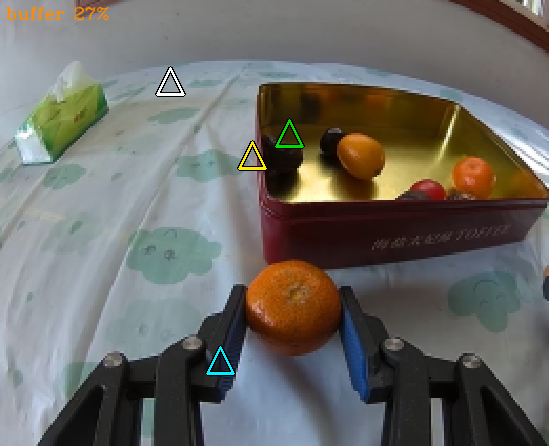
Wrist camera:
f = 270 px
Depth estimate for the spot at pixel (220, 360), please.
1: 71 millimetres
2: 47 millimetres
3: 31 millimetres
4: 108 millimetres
1
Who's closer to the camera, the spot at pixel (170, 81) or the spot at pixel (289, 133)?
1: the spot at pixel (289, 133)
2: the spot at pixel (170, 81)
1
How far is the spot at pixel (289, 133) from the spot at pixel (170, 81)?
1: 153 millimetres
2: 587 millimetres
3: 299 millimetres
3
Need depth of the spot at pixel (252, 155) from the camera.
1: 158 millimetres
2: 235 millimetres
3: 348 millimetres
2
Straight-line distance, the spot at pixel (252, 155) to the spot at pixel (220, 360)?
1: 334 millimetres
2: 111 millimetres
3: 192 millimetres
3
